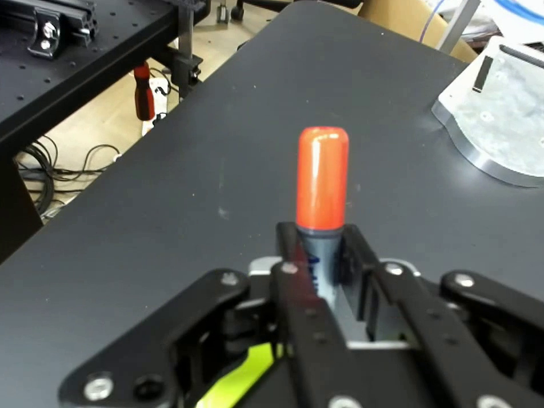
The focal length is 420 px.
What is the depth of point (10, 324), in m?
0.313
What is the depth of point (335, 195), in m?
0.157
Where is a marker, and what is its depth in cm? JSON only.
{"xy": [324, 140], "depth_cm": 15.3}
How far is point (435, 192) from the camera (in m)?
0.449
